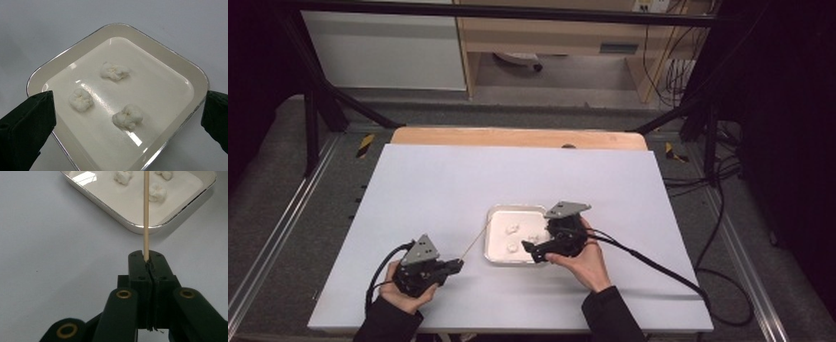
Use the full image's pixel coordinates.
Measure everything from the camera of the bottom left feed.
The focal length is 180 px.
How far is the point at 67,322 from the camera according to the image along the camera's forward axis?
0.062 metres

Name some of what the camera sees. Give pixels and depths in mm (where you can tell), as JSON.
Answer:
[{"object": "skewer", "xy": [146, 206]}, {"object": "lumps", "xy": [157, 193], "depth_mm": 192}]

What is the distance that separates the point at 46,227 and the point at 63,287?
6.7cm

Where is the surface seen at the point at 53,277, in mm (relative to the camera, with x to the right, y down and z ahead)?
(-50, 17, 152)

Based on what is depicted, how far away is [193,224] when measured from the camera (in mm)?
190

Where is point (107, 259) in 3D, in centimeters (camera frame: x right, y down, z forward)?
(-0.5, 0.3, 16.2)

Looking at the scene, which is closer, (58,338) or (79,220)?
(58,338)

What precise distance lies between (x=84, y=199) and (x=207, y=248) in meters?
0.142

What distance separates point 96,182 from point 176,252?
0.127 meters

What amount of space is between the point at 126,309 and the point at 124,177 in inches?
7.15

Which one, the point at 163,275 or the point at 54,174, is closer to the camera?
the point at 163,275

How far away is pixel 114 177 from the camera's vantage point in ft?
0.727

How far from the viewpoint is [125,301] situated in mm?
67

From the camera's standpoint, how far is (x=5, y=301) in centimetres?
14.0

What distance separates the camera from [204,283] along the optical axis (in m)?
0.152

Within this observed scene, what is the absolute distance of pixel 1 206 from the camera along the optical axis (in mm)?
192

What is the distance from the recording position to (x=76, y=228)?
181mm

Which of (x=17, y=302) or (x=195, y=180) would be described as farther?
(x=195, y=180)
